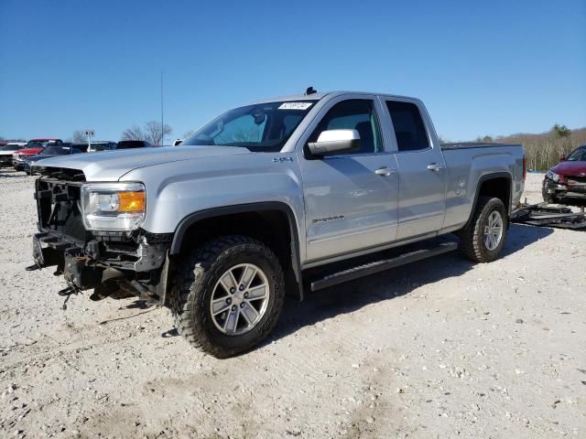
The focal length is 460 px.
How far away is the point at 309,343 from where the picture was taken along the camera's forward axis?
3.73 meters

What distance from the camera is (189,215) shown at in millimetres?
3080

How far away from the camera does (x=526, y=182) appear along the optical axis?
18.5 metres

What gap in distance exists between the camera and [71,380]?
125 inches

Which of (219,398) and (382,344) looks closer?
(219,398)

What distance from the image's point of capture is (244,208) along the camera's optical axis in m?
3.35

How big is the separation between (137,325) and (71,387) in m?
1.04

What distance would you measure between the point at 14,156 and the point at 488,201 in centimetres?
2676

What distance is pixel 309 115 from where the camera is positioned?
13.1 ft

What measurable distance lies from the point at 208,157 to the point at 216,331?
4.20 feet

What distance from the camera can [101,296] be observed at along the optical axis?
343cm

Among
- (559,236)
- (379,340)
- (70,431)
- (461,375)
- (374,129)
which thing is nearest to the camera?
(70,431)

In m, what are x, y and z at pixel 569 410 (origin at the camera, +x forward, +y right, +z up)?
(2.74, 1.65, -1.14)

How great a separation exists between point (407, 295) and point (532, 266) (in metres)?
2.16

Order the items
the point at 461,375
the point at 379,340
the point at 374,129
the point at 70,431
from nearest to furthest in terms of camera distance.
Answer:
the point at 70,431, the point at 461,375, the point at 379,340, the point at 374,129

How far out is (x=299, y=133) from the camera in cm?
385

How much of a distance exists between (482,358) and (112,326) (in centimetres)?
308

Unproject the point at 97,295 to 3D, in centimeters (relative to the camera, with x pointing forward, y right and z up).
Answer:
(341, -146, -57)

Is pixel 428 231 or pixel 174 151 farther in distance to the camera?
pixel 428 231

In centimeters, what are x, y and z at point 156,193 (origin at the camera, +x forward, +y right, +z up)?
(299, -90, 17)

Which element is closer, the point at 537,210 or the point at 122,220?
the point at 122,220

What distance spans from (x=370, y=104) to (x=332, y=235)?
150cm

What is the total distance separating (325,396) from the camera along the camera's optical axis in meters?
2.95
